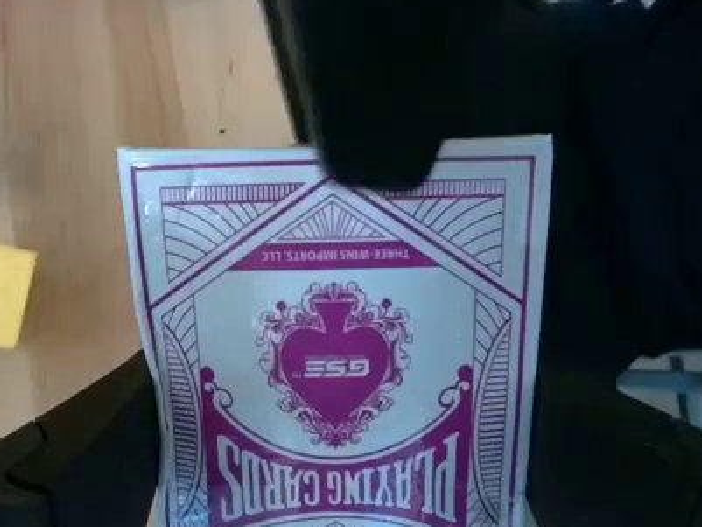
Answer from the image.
Estimate, in the real 3D scene, the distance from the spot at pixel column 167, row 244 to the spot at pixel column 370, row 445. Answer in inches. No need to be exact.
Answer: 2 inches
Estimate the true distance between the card pack at column 336, row 373 and the spot at pixel column 657, row 216. Answer in inches. No need to be exact.
Answer: 24 inches
How far does the camera sit from the card pack at column 336, row 373, in inches? No need to be exact.
Answer: 3 inches
Determine the distance from the spot at pixel column 692, row 72 to the spot at pixel column 468, row 503. Answer in inches. No need to be exact.
Answer: 24 inches
For the log: distance between the spot at pixel column 181, row 480 and the spot at pixel column 685, row 39, in inches? No need to be exact.
Answer: 26 inches
